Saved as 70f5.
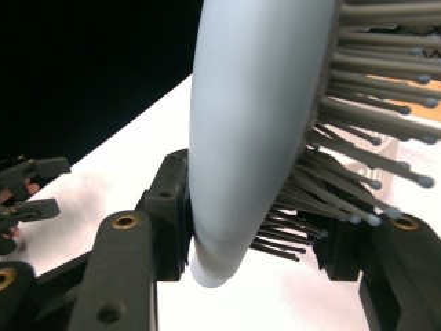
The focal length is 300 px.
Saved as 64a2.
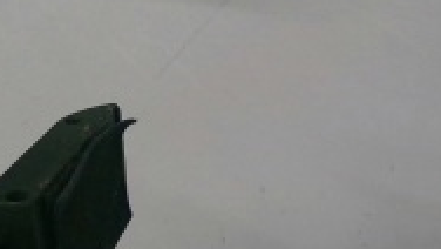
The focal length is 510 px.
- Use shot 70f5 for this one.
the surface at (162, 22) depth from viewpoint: 46.0 inches
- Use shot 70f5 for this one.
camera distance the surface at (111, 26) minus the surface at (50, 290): 38.9 inches
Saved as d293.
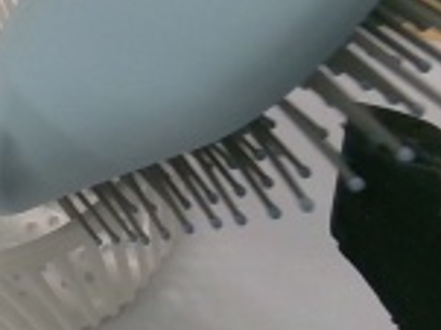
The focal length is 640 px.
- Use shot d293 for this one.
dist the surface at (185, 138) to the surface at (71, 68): 0.8 inches
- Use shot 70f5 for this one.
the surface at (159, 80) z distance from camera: 49.6 inches
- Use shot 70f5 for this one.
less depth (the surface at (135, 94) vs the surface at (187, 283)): the surface at (187, 283)
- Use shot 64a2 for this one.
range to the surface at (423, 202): 6.4 inches
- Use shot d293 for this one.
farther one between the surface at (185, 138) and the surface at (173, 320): the surface at (173, 320)
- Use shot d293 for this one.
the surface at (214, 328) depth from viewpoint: 8.4 inches
